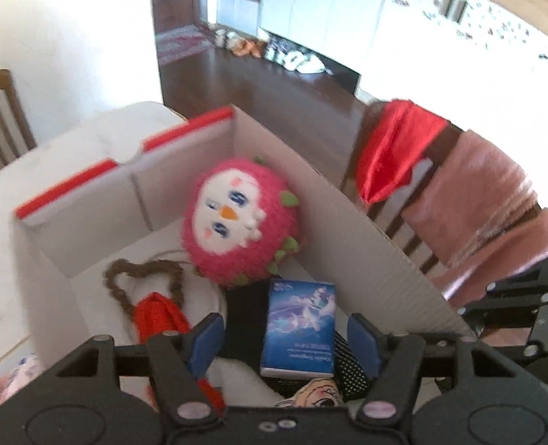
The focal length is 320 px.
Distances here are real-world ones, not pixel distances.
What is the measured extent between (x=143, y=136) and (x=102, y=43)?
816 millimetres

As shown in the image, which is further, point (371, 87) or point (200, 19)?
point (200, 19)

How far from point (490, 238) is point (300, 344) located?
1.291ft

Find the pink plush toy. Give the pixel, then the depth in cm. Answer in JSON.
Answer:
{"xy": [239, 224], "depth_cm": 21.7}

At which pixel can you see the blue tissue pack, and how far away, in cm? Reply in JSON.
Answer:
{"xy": [298, 326], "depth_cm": 22.0}

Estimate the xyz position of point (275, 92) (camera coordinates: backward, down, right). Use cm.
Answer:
(-185.8, -82.0, 0.4)

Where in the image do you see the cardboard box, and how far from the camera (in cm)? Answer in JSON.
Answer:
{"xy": [383, 249], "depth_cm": 19.4}

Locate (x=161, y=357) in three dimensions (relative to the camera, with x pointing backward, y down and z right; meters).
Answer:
(-0.081, 0.038, -0.033)

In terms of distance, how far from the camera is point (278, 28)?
202.6 centimetres

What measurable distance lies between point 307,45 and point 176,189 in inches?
81.74

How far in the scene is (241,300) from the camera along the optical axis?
256 millimetres

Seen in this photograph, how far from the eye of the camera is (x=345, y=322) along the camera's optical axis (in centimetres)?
26.0

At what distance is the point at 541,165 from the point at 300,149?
126.8 centimetres

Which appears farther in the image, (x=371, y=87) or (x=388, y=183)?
(x=371, y=87)

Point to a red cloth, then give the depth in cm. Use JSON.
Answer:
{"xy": [159, 318], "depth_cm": 20.7}

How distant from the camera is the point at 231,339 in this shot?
0.784 ft

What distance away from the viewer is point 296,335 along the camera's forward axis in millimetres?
216

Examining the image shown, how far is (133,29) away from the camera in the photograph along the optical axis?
2.966 ft

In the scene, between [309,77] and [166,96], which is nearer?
[166,96]

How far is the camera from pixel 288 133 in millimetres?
1597

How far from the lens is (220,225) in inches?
8.76
